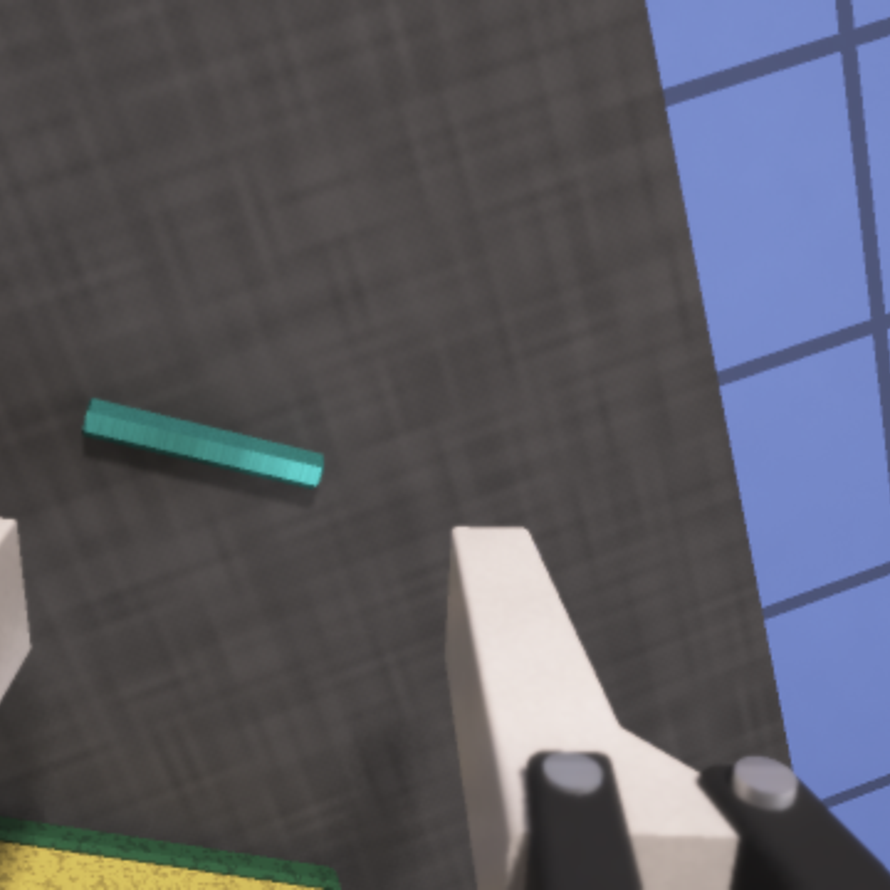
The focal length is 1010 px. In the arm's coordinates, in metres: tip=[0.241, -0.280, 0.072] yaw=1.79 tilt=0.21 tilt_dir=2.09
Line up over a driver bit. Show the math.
Driver bit: pixel (201, 443)
Spot straight below the gripper: (214, 483)
Error right in the image: about -0.003 m
Error up in the image: about 0.009 m
Image right, in the arm's axes = (cos(yaw), sin(yaw)) = (cos(1.79), sin(1.79)) = (-0.217, 0.976)
Image up, in the arm's axes = (-sin(yaw), cos(yaw)) = (-0.976, -0.217)
Move = error right * image right + error up * image up = -0.003 * (-0.217, 0.976) + 0.009 * (-0.976, -0.217) = (-0.008, -0.005) m
Target = tip + move = (0.241, -0.280) + (-0.008, -0.005) = (0.233, -0.285) m
Distance to move = sqrt((-0.008)^2 + (-0.005)^2) = 0.009 m
Lined up already (within 0.02 m)? 0.009 < 0.02, so yes
